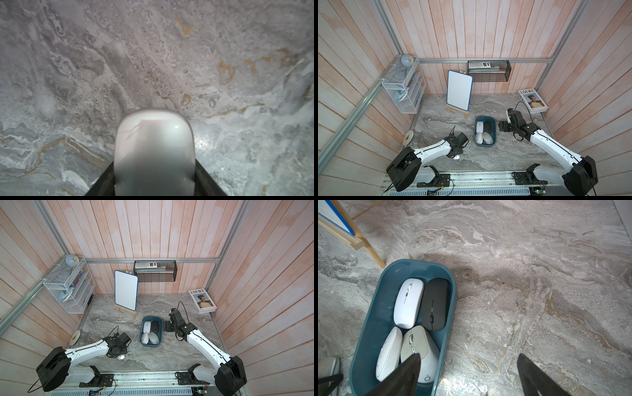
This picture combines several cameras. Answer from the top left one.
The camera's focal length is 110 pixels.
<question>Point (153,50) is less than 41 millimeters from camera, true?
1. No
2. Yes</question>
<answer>1.</answer>
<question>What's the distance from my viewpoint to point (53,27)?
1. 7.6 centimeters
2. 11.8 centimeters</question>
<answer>1.</answer>
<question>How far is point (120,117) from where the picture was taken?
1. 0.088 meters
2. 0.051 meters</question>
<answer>1.</answer>
